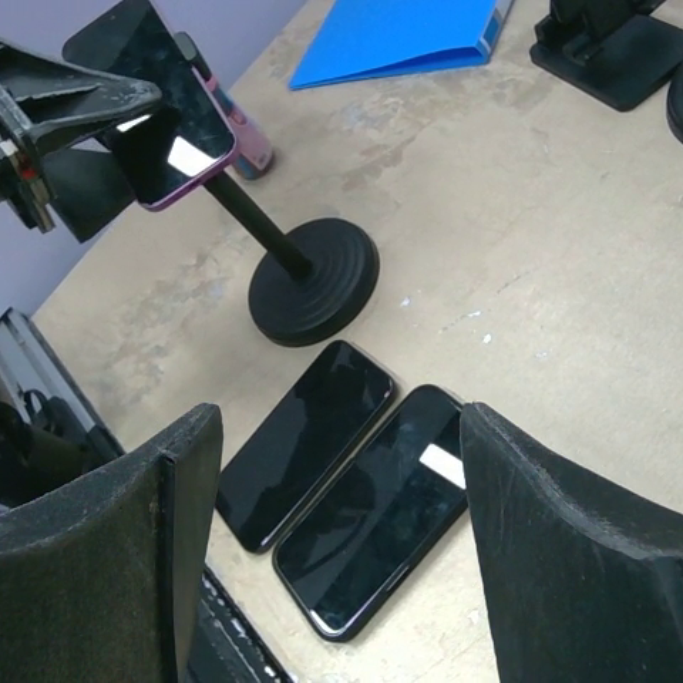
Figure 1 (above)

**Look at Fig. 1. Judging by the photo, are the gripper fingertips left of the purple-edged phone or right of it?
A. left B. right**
B

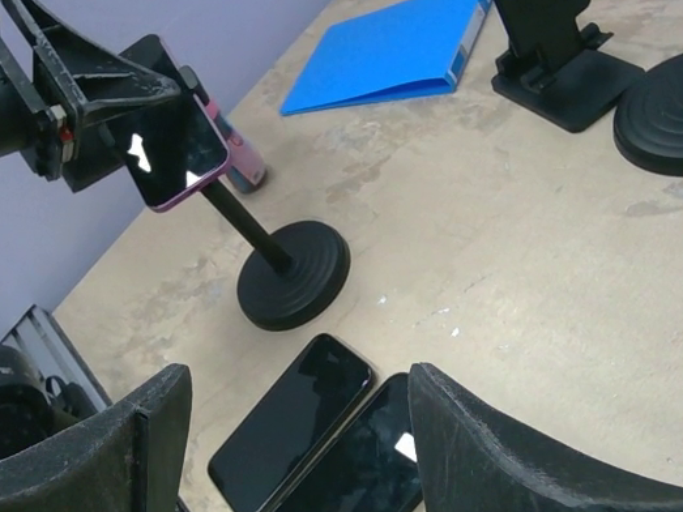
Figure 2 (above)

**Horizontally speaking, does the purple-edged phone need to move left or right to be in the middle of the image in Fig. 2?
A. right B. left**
A

